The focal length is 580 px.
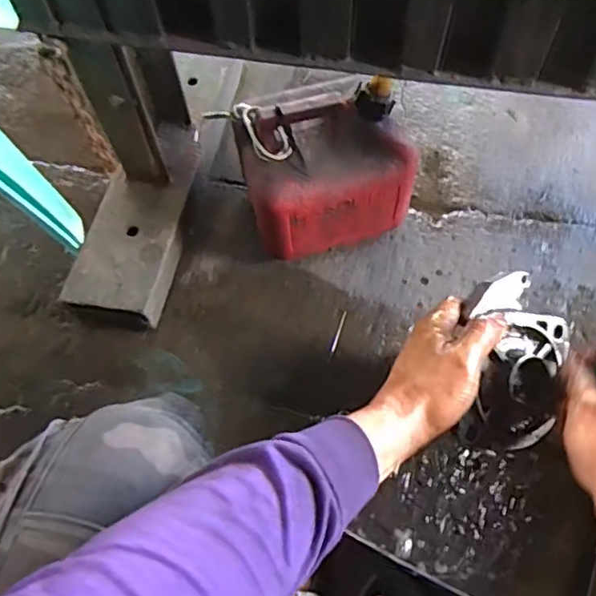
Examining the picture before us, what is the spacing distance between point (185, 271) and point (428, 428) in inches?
24.61

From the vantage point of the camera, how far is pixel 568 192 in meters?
0.99

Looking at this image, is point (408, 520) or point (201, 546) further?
point (408, 520)

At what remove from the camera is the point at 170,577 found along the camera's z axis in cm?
31.4

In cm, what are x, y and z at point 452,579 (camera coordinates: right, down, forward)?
(19.6, 34.6, 74.3)

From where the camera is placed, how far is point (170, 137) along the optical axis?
976 mm

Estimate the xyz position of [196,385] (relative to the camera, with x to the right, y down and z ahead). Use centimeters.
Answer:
(-14.0, 12.1, 88.0)

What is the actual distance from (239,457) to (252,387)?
49.4 cm

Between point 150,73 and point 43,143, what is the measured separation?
40.6 centimetres

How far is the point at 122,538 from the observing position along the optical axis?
32.3 cm

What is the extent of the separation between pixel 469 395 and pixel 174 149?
0.71 m

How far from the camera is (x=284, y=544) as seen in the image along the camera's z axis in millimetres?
351

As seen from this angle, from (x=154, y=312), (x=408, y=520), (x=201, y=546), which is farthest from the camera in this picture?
(x=154, y=312)

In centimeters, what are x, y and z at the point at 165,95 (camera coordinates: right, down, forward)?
(-21.4, -33.8, 96.3)

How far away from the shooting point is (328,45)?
1.869ft

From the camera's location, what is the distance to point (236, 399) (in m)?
0.87

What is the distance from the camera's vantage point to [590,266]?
0.92 metres

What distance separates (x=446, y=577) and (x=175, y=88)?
2.703 ft

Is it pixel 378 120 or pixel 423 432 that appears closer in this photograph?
pixel 423 432

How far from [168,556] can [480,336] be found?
0.25m

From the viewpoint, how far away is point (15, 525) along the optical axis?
1.280 ft

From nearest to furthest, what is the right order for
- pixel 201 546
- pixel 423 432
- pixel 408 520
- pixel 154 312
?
1. pixel 201 546
2. pixel 423 432
3. pixel 408 520
4. pixel 154 312
